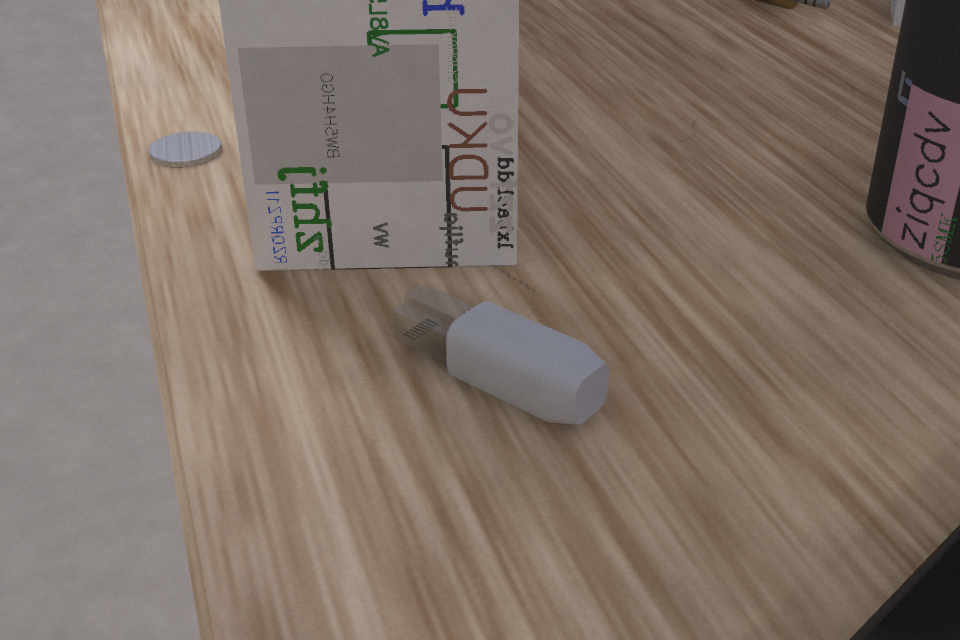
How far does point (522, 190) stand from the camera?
11.65 inches

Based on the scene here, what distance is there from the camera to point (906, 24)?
0.246 m

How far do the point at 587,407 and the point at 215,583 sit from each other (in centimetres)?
7.3

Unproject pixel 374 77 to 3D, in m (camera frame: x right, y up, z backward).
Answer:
(-0.022, 0.050, -0.237)

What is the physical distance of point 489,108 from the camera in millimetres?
242

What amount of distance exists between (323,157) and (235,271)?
36 mm

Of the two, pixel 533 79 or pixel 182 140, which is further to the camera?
pixel 533 79

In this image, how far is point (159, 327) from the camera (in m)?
0.244

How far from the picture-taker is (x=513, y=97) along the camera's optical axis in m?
0.240

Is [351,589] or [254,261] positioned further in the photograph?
[254,261]

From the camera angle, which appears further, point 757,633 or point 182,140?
point 182,140

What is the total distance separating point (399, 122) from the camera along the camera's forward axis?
243 millimetres

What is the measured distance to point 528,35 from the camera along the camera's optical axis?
1.297 ft

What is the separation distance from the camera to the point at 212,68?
0.372 metres

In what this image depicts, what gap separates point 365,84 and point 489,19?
29 millimetres

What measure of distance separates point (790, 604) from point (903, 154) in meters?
0.119

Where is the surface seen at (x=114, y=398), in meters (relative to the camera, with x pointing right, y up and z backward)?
(-0.502, -0.108, -1.576)
